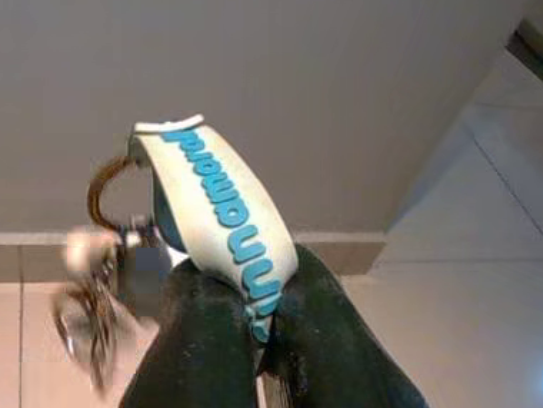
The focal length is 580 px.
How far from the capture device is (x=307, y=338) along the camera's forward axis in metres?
0.07

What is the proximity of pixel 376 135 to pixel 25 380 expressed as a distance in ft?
1.97

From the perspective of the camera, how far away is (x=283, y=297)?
0.08 metres

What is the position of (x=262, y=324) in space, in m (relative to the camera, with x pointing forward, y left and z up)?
(0.076, 0.001, -0.016)

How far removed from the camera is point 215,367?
0.06m

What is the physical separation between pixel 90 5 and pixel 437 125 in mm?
509

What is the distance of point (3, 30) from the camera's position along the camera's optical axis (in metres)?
0.60

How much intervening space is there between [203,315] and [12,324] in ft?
2.72

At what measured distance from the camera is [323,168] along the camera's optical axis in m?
0.88

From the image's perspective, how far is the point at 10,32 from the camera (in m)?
0.60

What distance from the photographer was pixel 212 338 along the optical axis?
6.7 cm

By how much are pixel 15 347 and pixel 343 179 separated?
1.782 feet

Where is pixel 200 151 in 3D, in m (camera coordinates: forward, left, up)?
(0.093, 0.011, 0.008)

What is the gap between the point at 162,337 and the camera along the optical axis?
7.1 centimetres

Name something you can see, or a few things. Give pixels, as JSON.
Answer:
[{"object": "ring", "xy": [112, 189]}]
